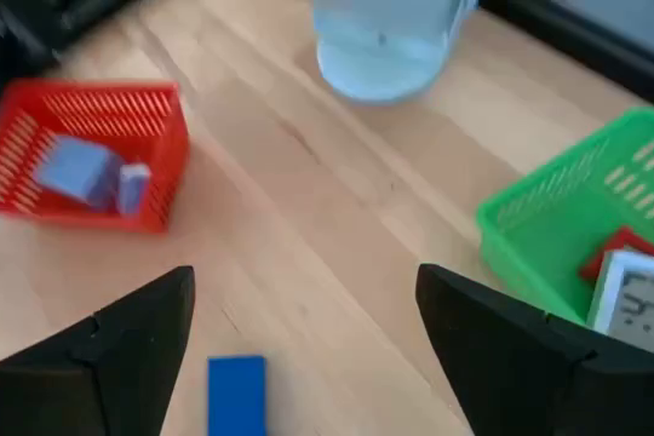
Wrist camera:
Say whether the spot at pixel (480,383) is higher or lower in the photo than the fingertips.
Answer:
Lower
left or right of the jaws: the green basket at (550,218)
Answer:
Right
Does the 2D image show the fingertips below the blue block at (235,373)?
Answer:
Nope
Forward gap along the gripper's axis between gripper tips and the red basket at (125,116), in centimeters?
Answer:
Around 23.6 cm
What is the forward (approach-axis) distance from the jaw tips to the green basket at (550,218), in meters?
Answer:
Around 0.135 m
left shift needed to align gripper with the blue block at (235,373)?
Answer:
Yep
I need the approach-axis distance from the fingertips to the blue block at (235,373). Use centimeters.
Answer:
Around 9.1 cm
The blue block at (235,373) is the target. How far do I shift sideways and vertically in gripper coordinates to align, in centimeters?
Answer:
3.3 cm to the left and 11.6 cm down
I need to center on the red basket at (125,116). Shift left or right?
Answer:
Left
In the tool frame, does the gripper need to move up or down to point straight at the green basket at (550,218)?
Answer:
Down
